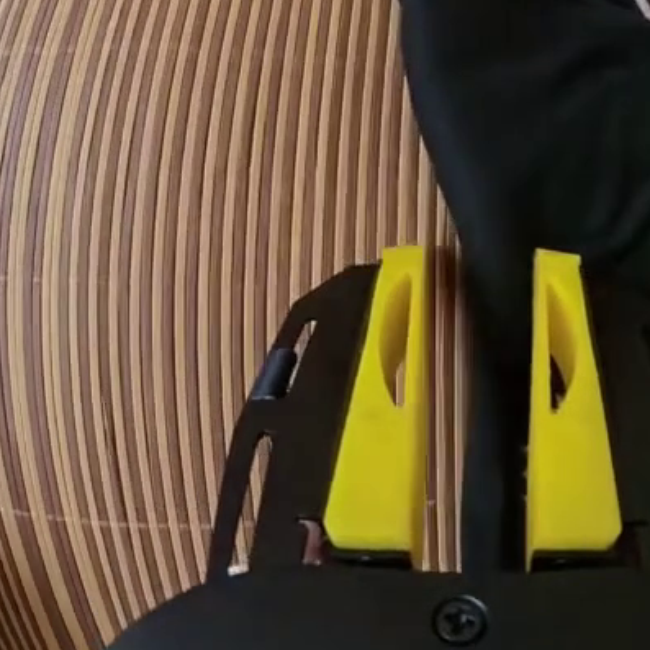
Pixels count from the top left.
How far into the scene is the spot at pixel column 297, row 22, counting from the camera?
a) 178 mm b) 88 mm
a
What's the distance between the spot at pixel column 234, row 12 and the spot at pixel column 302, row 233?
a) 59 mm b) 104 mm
b
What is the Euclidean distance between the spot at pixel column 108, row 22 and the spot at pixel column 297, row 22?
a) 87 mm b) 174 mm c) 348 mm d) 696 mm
a
